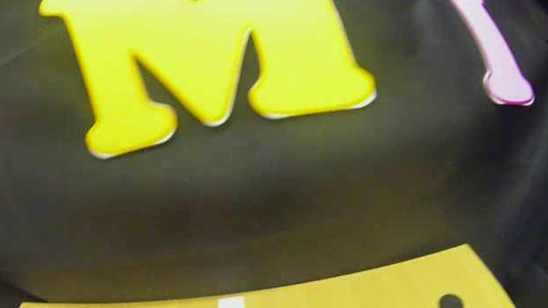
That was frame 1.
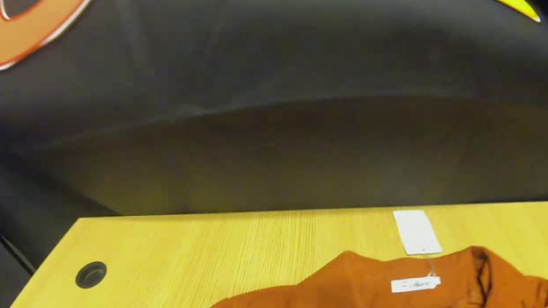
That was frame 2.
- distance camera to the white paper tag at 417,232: 0.339 m
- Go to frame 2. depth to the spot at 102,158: 0.347 m
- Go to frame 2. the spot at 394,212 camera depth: 0.380 m
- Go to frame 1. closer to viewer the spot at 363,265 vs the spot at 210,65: the spot at 210,65
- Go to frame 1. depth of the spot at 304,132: 0.371 m
